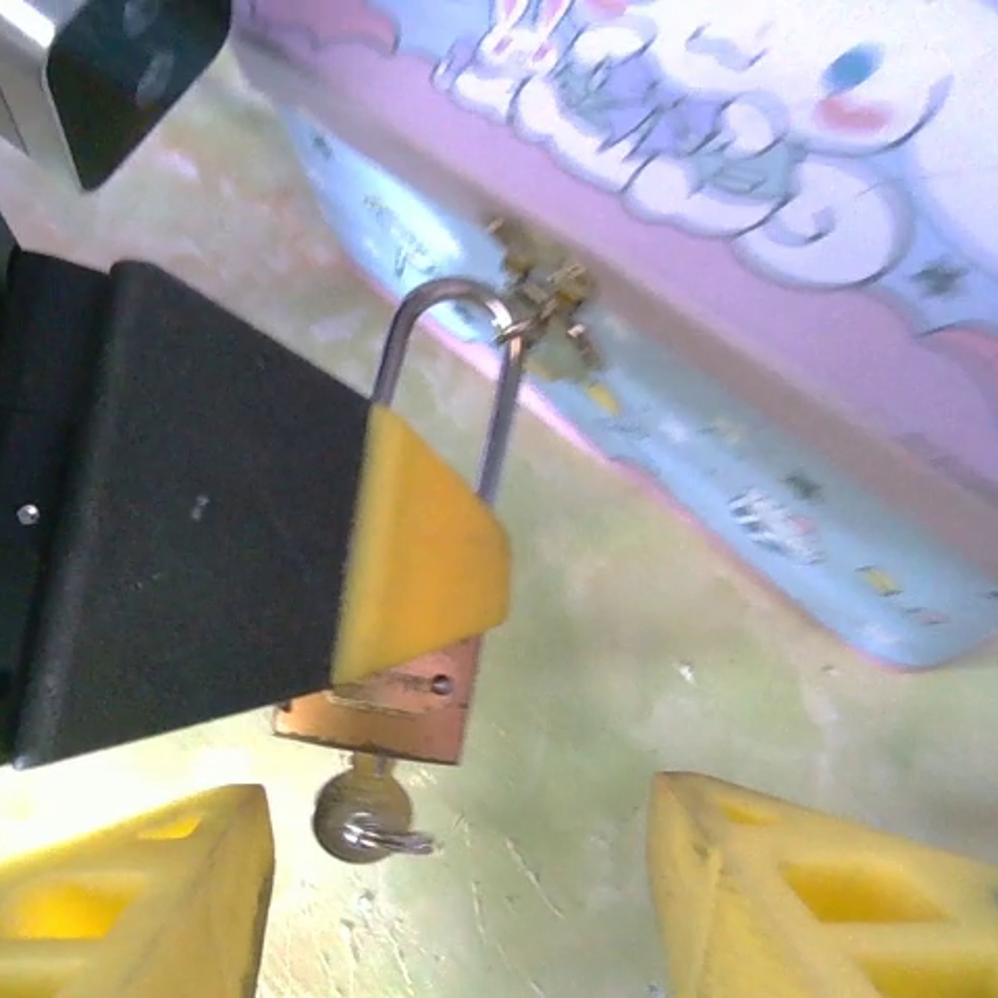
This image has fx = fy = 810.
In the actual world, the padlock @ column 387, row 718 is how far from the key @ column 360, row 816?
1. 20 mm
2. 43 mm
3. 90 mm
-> 1. 20 mm
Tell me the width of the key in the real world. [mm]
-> 16 mm.
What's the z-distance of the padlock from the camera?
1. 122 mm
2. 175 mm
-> 1. 122 mm
